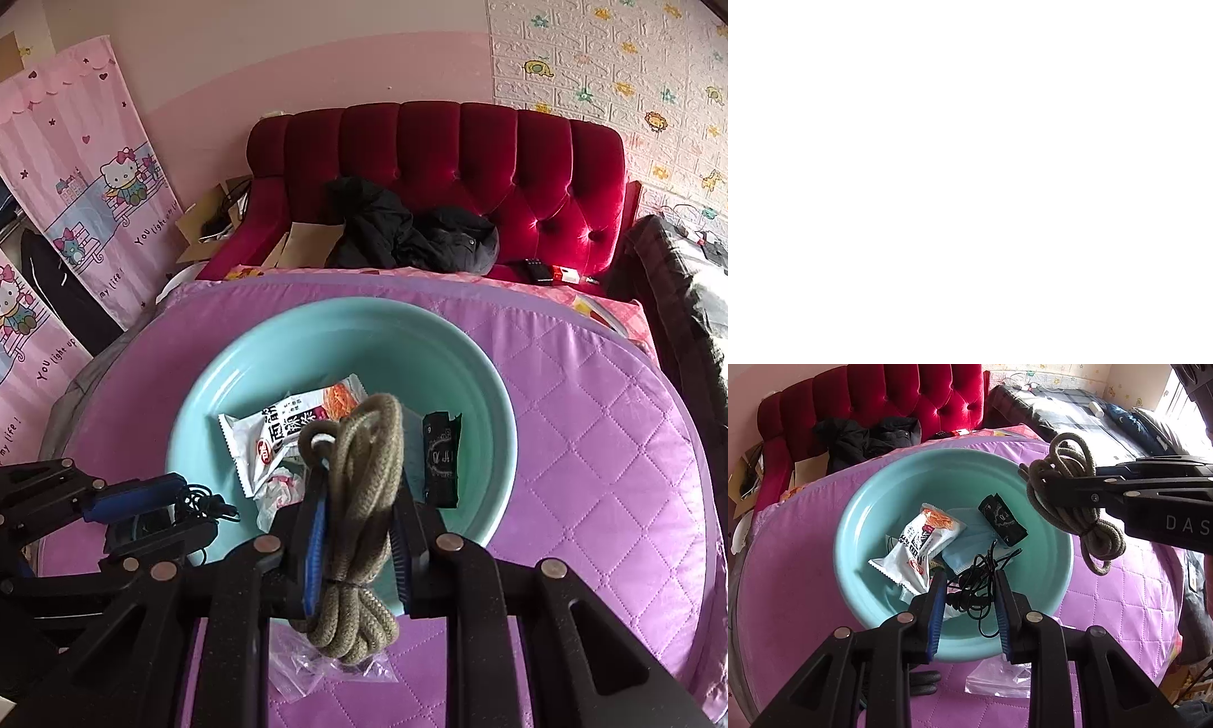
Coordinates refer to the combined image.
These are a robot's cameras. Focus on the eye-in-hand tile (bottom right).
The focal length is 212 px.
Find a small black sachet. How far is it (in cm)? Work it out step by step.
Position in the image: (1003, 519)
Endpoints: (984, 498), (1019, 542)
Apparent size = √((1019 − 984)² + (542 − 498)²) = 56 px
Real size ≈ 7.9 cm
Depth = focal length × real size / apparent size = 212 × 7.9 / 56 = 29.9 cm
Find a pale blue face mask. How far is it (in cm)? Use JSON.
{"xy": [972, 539], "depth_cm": 29.0}
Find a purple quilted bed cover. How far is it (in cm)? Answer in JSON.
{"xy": [1126, 595], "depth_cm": 26.5}
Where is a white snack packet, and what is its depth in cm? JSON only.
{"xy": [920, 546], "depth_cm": 24.4}
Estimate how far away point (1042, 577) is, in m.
0.223
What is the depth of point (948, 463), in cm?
30.1
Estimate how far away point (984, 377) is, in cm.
111.0
